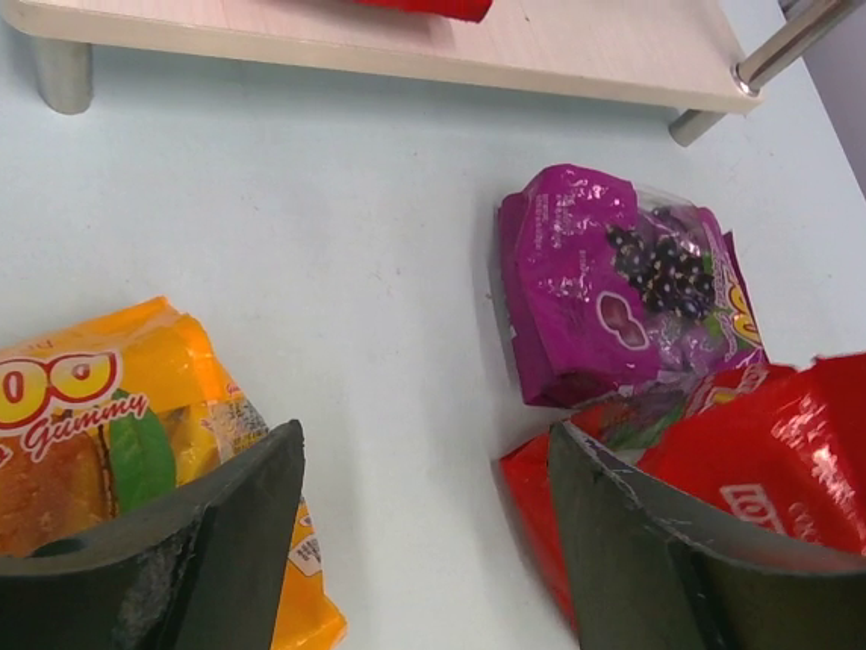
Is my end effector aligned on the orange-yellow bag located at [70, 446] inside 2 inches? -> No
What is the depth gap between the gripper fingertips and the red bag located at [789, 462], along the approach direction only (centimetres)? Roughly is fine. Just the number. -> 2
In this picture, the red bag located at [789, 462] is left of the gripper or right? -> right
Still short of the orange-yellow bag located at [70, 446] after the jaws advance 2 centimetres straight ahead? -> No
